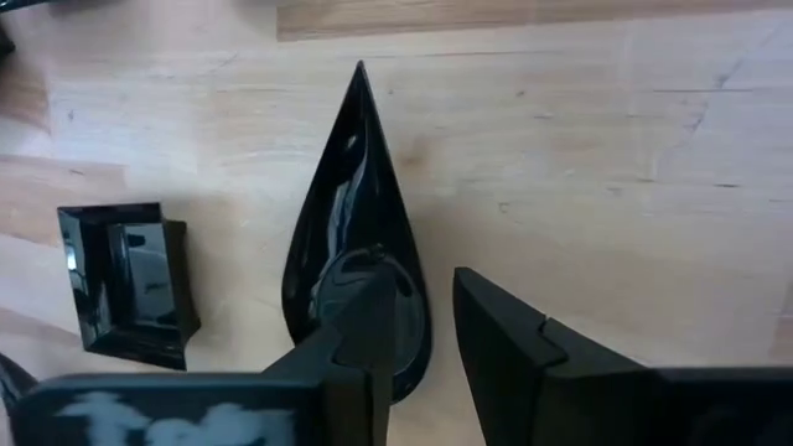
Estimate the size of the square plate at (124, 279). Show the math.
Actual span ~ 6.3 cm
Opposite edges: (119, 204), (142, 362)
Span in pixels = sqrt((142 - 119)**2 + (362 - 204)**2) = 160 px
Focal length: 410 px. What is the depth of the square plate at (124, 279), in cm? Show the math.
Distance from the camera = focal length * actual span / span in pixels = 410 * 6.3 / 160 = 16.1 cm
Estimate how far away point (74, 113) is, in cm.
17.5
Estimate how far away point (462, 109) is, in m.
0.107
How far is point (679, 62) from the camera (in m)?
0.087
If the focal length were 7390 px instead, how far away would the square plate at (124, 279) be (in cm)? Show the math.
Distance from the camera = focal length * actual span / span in pixels = 7390 * 6.3 / 160 = 291.0 cm
